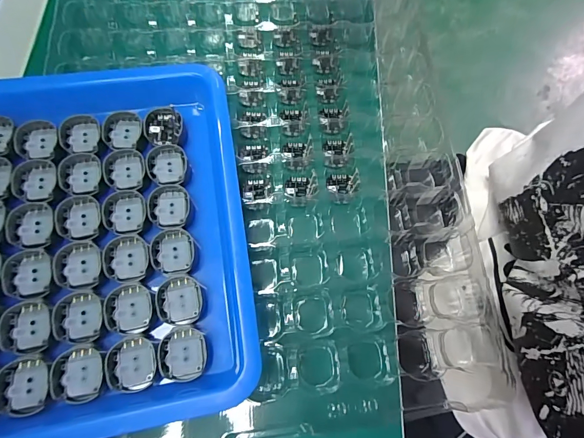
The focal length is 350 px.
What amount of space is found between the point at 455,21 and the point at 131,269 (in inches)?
57.40

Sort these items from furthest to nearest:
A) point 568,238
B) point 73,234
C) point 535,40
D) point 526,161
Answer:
point 535,40 → point 526,161 → point 568,238 → point 73,234

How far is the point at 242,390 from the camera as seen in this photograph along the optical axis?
18.0cm

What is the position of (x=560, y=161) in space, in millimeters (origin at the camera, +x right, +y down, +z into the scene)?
(211, -45, 262)

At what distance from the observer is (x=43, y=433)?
17.3 cm

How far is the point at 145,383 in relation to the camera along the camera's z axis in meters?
0.193

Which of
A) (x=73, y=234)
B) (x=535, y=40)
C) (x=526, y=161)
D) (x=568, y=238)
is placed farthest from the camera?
(x=535, y=40)

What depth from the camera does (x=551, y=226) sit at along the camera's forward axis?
0.276m

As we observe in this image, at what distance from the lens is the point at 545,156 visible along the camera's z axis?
0.278 m

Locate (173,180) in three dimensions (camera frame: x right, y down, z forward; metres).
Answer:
(-0.077, -0.025, 0.234)

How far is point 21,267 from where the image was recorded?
0.212 meters

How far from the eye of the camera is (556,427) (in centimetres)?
23.0

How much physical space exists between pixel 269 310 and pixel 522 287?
0.239 metres

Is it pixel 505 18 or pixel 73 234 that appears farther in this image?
pixel 505 18

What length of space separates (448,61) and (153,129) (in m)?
1.234

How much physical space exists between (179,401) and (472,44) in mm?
1456

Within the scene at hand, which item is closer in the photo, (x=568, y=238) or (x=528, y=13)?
(x=568, y=238)

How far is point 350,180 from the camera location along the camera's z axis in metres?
0.270

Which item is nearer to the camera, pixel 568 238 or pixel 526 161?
pixel 568 238

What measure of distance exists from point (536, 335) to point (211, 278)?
0.825ft

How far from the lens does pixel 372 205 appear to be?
0.246 meters

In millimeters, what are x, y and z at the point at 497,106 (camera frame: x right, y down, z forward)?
(694, -377, 1137)

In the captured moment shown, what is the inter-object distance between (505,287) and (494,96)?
1.071 metres
